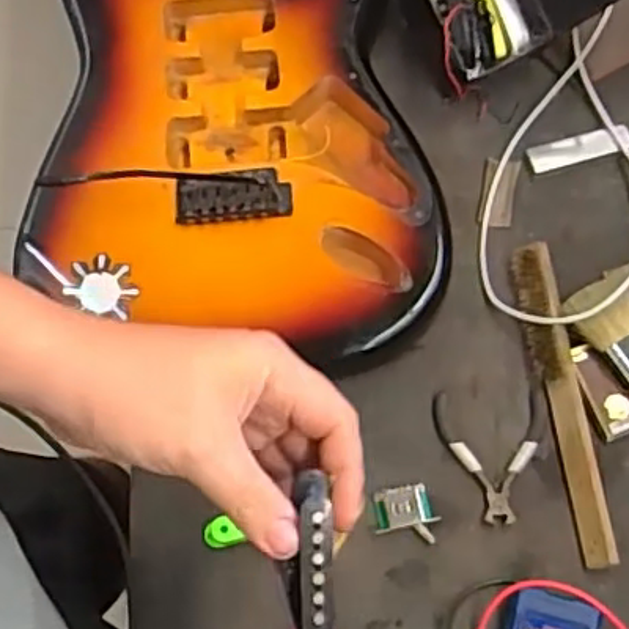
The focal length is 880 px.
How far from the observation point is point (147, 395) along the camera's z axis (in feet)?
1.22

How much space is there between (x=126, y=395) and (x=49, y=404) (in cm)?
3.5

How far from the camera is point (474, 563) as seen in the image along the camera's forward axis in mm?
576

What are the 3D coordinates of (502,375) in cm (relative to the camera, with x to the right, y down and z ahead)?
(13.6, 4.4, 63.0)

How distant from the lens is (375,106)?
2.219ft

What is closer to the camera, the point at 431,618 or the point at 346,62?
the point at 431,618

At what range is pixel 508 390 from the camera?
0.62 metres

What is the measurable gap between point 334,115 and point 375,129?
3.7 centimetres

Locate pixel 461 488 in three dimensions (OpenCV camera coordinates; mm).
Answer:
(102, 120, 596)

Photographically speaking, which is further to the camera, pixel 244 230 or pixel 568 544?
pixel 244 230

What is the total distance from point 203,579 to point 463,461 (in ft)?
0.65

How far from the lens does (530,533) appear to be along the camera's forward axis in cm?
58.0

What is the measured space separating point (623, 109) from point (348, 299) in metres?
0.28

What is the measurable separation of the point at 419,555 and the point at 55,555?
240 millimetres

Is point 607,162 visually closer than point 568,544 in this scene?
No

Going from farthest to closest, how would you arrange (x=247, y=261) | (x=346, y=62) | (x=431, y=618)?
(x=346, y=62), (x=247, y=261), (x=431, y=618)

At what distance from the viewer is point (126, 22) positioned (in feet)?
2.34

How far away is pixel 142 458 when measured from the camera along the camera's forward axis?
37.2 centimetres

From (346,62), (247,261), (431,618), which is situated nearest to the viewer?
(431,618)

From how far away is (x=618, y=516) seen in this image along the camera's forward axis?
1.916 feet

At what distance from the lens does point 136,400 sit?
1.212 feet

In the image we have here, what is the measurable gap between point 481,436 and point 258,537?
0.875 feet

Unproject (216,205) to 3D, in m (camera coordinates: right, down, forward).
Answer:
(-0.070, -0.077, 0.637)
